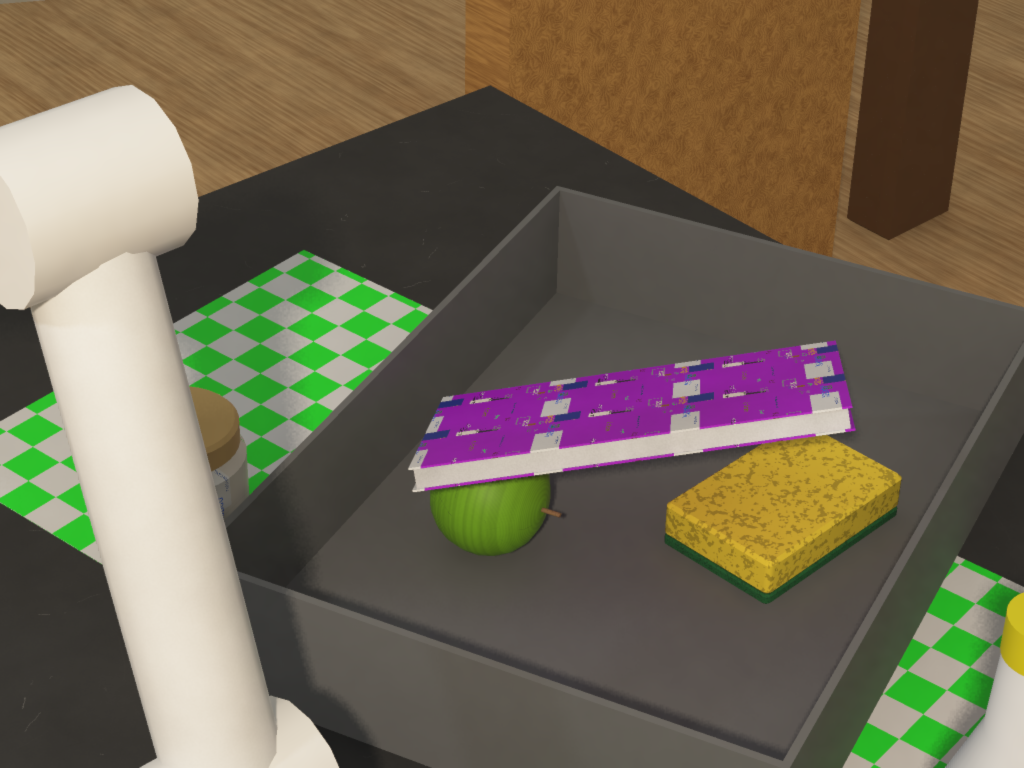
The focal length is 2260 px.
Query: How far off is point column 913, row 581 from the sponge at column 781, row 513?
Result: around 9.6 centimetres
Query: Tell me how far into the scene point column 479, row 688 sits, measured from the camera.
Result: around 100.6 centimetres
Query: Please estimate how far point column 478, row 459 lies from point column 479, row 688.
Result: around 11.3 centimetres
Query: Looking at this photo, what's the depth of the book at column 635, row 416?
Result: around 108.6 centimetres
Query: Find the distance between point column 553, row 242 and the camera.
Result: around 135.8 centimetres
